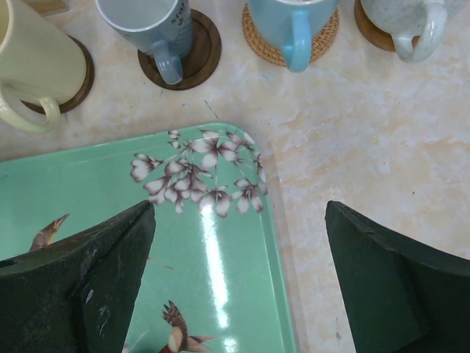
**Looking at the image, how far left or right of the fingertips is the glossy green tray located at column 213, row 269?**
3 cm to the left

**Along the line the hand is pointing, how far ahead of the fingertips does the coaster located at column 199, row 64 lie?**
21 cm

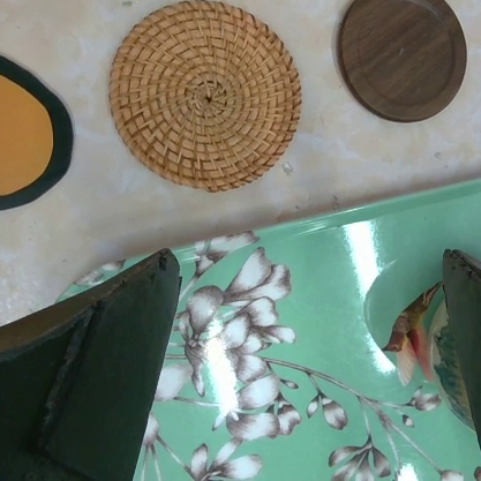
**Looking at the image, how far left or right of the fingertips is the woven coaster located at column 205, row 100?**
6 cm to the left

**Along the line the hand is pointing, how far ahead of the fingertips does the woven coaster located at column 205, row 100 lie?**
13 cm

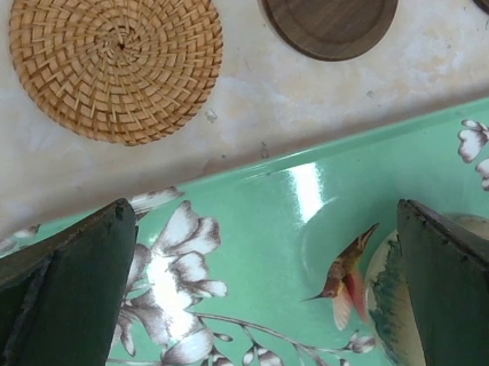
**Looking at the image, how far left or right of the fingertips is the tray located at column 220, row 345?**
3 cm to the left

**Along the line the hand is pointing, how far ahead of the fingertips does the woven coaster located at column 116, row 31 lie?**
12 cm

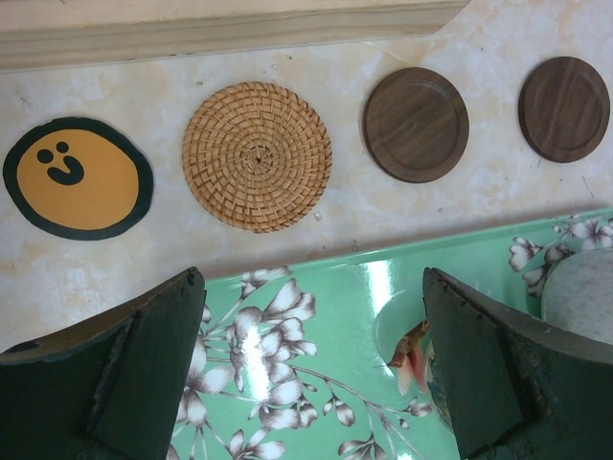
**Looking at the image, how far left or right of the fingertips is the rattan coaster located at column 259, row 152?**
4 cm to the left

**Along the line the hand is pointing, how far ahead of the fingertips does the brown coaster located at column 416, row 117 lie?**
18 cm

